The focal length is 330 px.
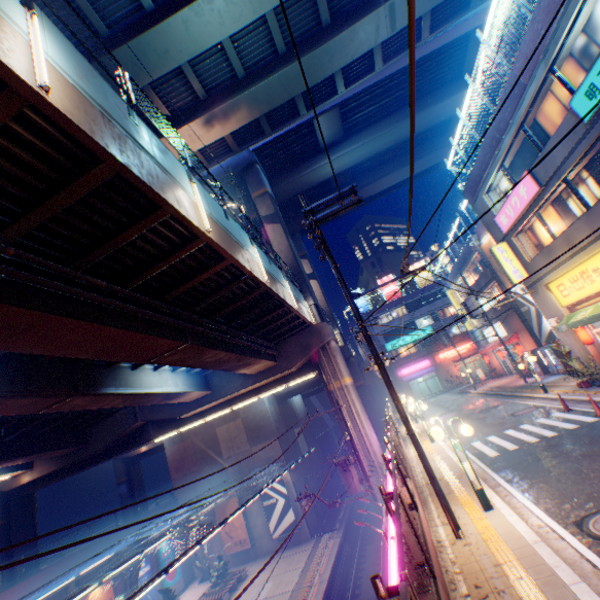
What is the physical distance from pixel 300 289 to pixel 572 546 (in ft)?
66.4

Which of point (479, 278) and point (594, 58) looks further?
point (479, 278)

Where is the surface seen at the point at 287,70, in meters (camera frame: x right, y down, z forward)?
(-0.80, -14.29, 20.62)

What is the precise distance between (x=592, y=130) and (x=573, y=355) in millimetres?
11809

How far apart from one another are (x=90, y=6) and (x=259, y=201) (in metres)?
15.0

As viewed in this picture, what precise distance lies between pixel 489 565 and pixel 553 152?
14.1m

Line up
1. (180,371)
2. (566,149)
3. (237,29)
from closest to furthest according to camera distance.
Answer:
(566,149) → (237,29) → (180,371)

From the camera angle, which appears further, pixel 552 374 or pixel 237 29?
pixel 552 374

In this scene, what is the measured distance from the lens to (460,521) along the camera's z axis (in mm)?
8194

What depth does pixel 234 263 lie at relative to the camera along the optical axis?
1169 cm

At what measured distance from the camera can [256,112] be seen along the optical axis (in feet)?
73.7

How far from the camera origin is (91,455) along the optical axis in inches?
1012

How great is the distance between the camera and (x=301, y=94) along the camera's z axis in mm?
24506

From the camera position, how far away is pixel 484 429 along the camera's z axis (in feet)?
56.9

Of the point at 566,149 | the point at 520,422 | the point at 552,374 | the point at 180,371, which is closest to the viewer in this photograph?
the point at 566,149

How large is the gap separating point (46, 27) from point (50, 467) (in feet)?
102

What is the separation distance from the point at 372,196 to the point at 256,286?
33.1 metres

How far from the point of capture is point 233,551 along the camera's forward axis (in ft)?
97.8

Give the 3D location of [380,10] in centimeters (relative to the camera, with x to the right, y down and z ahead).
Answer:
(468, -1694, 1953)

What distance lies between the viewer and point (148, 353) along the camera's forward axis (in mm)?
12325

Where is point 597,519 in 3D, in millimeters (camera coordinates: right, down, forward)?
(5907, 4363, 6625)

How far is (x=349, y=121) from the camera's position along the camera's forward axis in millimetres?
30284
